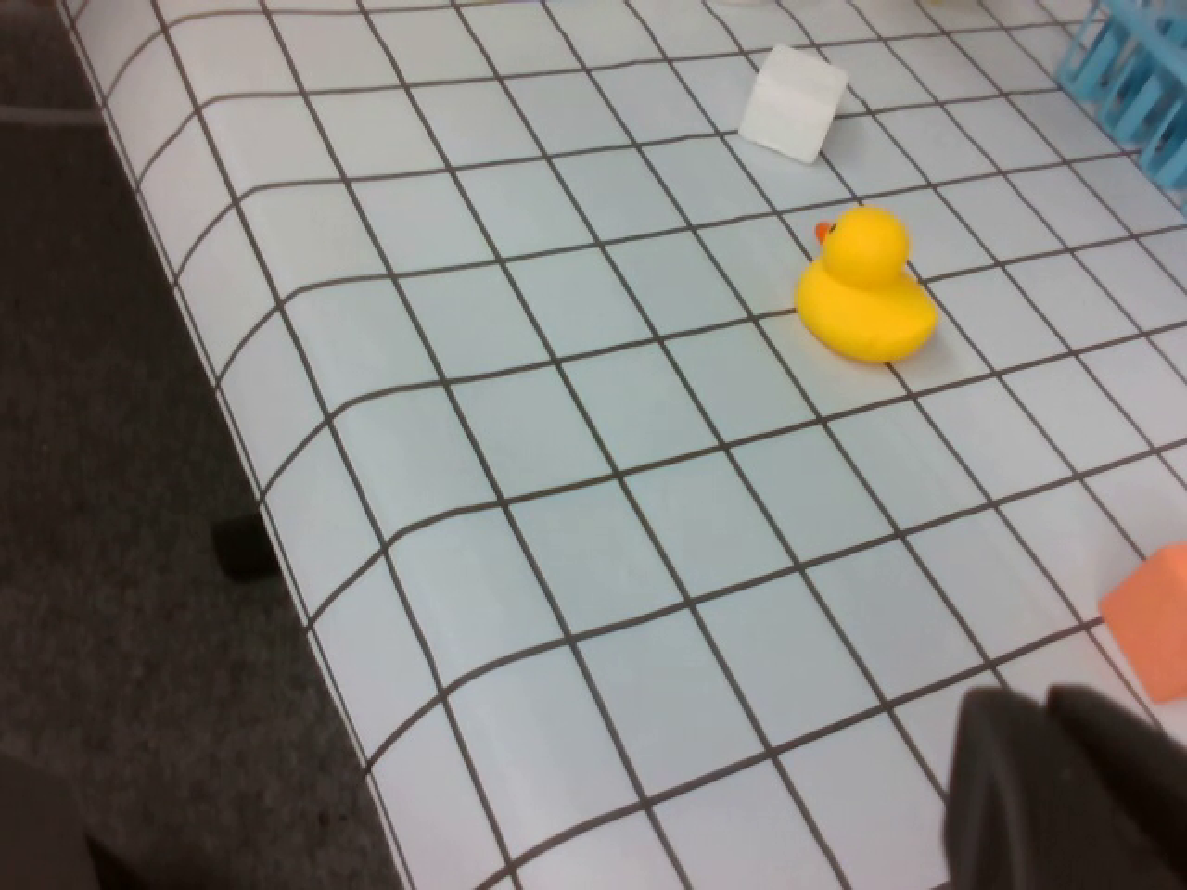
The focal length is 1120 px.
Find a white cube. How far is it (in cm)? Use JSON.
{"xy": [792, 102], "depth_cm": 45.1}
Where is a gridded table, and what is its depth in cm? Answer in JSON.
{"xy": [557, 464], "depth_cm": 34.8}
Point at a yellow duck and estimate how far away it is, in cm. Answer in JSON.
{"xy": [863, 286], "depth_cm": 39.1}
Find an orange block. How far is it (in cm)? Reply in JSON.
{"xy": [1152, 597], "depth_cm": 33.6}
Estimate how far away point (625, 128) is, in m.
0.455
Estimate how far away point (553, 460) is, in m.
0.349
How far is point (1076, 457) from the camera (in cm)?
39.9
